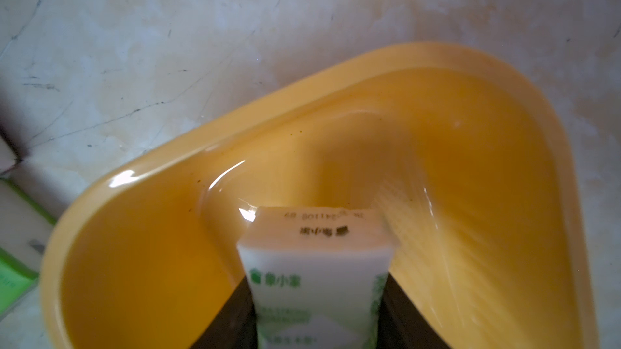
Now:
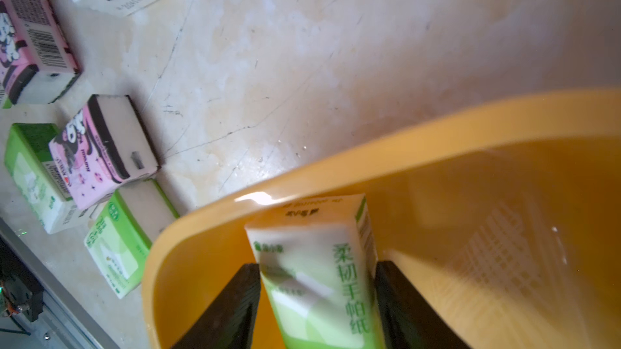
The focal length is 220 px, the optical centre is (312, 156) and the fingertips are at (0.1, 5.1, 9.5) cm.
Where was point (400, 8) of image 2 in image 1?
out of view
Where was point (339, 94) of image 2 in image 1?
[263, 69]
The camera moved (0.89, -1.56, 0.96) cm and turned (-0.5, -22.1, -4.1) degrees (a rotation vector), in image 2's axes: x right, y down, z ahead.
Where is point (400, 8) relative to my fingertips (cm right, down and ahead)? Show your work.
In image 1: out of view, so can't triangulate
Depth ~ 8.9 cm
Right of the camera ~ 3.5 cm
Down from the camera ~ -5.6 cm
Offset = (right, down, depth) - fingertips = (3.5, -5.6, 8.9) - (0.1, 5.1, 9.5) = (3.4, -10.7, -0.6) cm
Between the fingers? no
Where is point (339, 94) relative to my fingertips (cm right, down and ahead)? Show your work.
In image 1: (263, 69)
Lens distortion: small, but non-square pixels can throw off triangulation
Depth ~ 10.4 cm
Right of the camera ~ 1.3 cm
Down from the camera ~ -2.7 cm
Offset = (right, down, depth) - fingertips = (1.3, -2.7, 10.4) - (0.1, 5.1, 9.5) = (1.2, -7.8, 0.9) cm
Between the fingers? no
